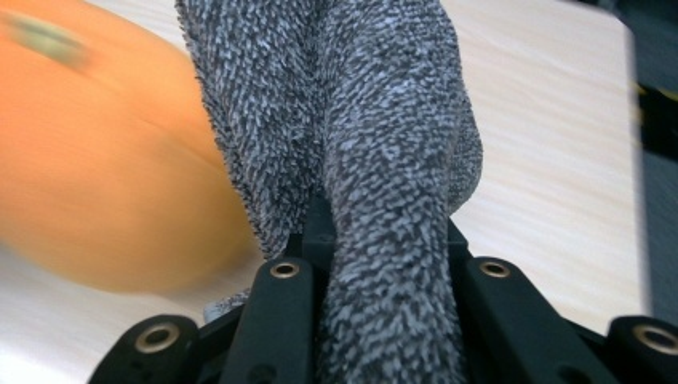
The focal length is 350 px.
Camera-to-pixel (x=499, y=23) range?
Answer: The depth is 345 mm.
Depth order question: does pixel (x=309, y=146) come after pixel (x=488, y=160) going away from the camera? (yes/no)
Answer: No.
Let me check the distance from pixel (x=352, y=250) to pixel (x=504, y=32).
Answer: Looks like 351 mm.
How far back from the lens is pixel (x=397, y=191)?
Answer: It's 74 mm away.
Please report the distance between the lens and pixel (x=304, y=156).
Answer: 100 mm.
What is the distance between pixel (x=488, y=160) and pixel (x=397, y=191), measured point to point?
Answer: ~206 mm
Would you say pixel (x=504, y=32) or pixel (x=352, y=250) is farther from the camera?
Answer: Pixel (x=504, y=32) is the farther one.
